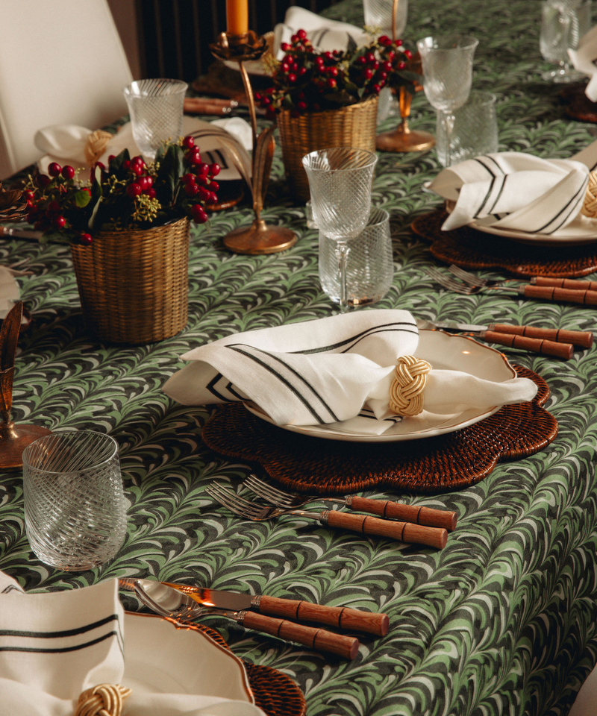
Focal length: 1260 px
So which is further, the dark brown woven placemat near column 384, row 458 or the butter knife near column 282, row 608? dark brown woven placemat
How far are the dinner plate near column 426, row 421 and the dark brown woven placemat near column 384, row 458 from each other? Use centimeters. 6.0
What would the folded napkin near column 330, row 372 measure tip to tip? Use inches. 13.8
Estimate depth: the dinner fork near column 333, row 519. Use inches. 43.6
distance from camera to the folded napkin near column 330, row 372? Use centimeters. 120.3
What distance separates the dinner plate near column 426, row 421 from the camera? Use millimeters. 1213
